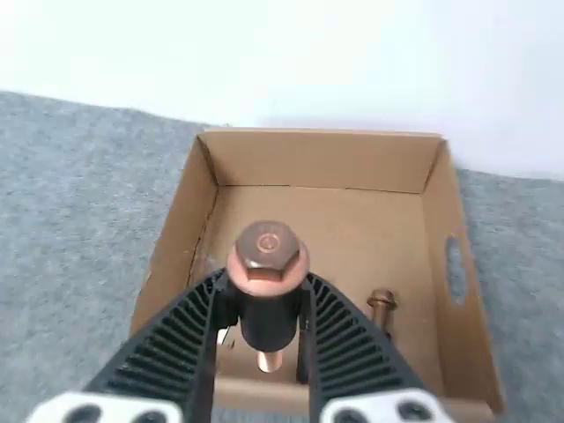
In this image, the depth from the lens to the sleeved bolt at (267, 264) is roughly 4.0 in.
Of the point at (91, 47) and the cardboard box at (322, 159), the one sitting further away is the point at (91, 47).
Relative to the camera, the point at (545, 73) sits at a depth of 11.3 in.
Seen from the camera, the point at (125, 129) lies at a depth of 16.3 in.
